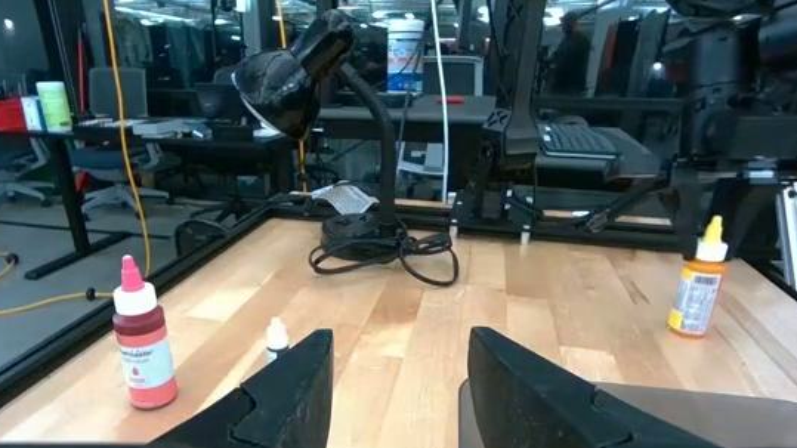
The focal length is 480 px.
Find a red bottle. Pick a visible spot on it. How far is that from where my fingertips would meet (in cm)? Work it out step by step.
Where the fingertips would meet: at (406, 352), depth ≈ 11.0 cm
Red bottle: at (142, 352), depth ≈ 34.7 cm
Ahead = object depth - fingertip depth = 34.7 - 11.0 = 23.7 cm
Right of the fingertips ≈ -17.0 cm
Down from the fingertips ≈ 4.2 cm
Straight-line distance = √(ahead² + right² + down²) = √(23.7² + (-17.0)² + 4.2²) = 29.5 cm
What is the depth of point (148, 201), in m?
3.874
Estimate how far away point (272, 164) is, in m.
2.278
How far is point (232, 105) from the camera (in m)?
2.375
